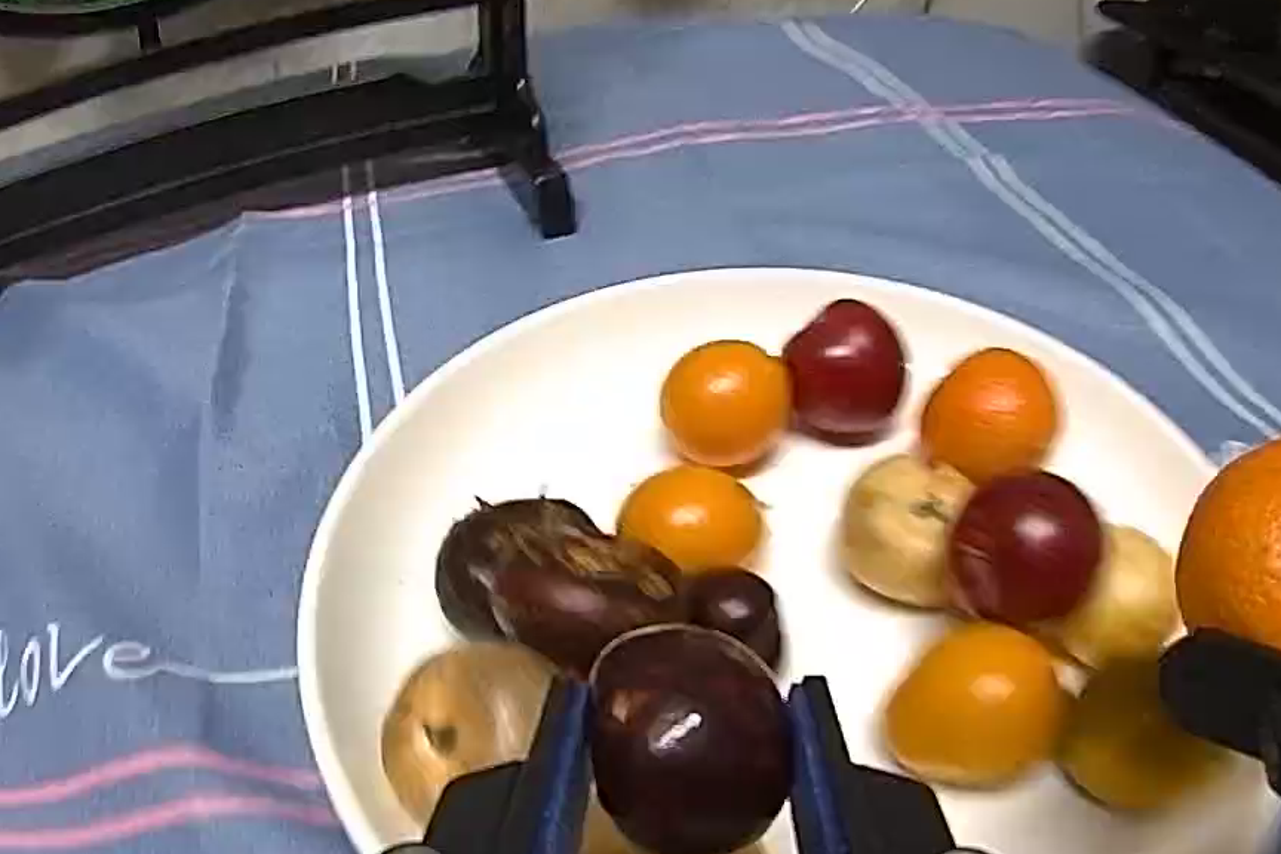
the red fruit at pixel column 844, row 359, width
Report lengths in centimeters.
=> Approximately 3.5 centimeters.
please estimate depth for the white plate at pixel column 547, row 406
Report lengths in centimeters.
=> Its depth is about 28.0 centimeters.
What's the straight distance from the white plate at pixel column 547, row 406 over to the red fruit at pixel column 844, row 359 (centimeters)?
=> The distance is about 9.2 centimeters.
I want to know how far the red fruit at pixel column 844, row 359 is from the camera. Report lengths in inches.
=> Its depth is about 10.6 inches.
